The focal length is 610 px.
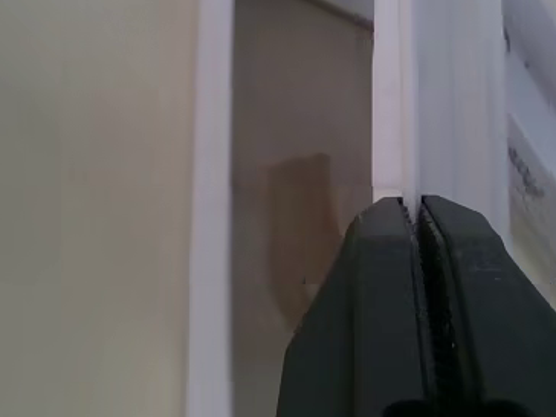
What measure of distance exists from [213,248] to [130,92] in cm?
5.3

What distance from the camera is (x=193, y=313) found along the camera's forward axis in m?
0.17

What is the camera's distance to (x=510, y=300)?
6.6 centimetres

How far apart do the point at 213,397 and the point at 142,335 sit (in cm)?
2.5

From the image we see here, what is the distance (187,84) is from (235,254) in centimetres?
5.7

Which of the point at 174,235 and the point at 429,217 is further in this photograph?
the point at 174,235

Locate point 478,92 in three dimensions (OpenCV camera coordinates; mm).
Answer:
(61, -35, 175)

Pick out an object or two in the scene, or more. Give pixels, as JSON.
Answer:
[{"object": "moulded insert", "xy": [446, 86]}]

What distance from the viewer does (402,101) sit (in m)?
0.10

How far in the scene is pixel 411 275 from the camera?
0.07 m

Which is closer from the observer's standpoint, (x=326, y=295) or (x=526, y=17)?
(x=326, y=295)

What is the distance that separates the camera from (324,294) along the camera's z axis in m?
0.07

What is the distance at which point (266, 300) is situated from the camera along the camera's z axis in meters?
0.18

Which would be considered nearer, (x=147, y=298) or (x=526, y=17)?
(x=147, y=298)

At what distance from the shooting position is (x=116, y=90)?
181mm

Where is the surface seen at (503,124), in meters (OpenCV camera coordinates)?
(0.073, -0.027, 0.186)

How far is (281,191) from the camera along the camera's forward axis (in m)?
0.20

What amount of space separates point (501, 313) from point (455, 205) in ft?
0.08
